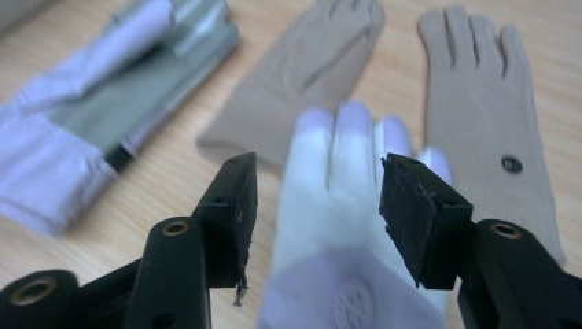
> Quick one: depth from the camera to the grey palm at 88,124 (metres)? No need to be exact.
Roughly 0.21 m from the viewpoint.
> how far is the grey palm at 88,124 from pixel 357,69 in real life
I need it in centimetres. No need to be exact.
It's about 22 cm.
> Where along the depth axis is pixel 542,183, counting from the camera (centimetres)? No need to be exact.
It's 21 cm away.
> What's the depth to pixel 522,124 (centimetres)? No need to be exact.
Around 24 cm.
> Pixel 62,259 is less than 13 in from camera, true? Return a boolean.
true
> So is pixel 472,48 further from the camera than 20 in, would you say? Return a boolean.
false
